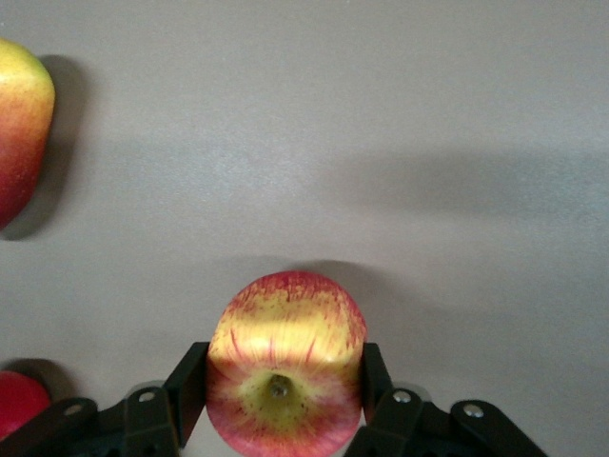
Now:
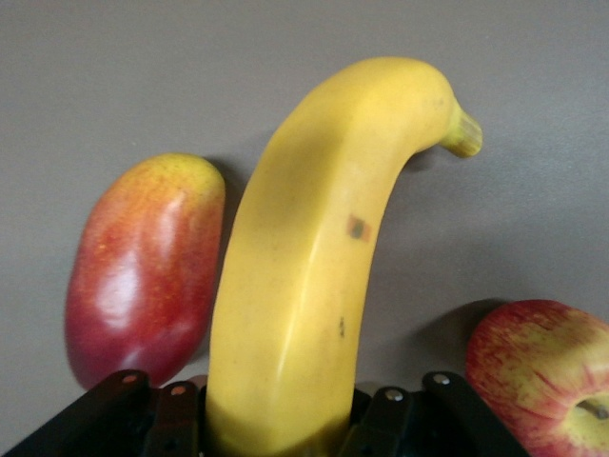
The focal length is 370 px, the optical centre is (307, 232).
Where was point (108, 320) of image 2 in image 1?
out of view
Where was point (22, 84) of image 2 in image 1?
out of view
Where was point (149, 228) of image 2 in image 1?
out of view
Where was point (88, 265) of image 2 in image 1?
out of view
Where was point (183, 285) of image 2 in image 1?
out of view
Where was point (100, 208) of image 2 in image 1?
out of view
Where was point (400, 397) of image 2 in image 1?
on the gripper
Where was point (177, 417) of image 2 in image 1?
on the gripper
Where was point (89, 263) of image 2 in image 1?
out of view
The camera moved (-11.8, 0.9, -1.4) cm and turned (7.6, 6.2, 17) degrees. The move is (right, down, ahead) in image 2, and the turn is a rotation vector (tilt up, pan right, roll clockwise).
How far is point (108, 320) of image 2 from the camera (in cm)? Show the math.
Same point in image 1: out of view, so can't triangulate
Estimated depth: about 15.3 cm
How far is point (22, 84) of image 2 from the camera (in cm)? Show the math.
Same point in image 1: out of view, so can't triangulate
Estimated depth: about 20.8 cm
